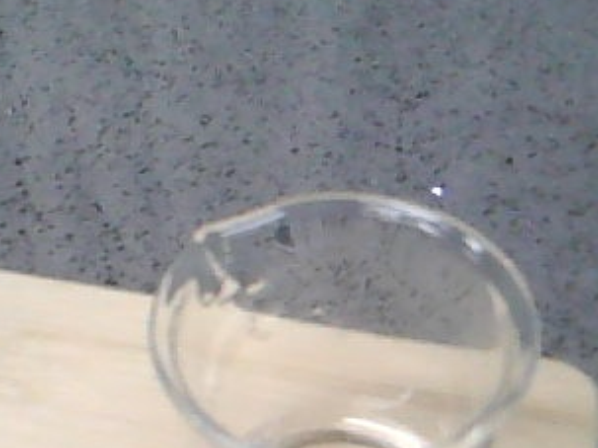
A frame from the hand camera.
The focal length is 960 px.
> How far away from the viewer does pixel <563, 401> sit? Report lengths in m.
Estimated at 0.187 metres.
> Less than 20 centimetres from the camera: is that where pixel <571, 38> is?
No
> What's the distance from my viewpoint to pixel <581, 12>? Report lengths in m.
Depth: 0.337 metres.
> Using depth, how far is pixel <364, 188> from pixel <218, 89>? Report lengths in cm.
About 6.6 centimetres, straight-line.
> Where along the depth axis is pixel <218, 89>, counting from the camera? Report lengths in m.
The depth is 0.305 metres.
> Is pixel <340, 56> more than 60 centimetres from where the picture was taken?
No
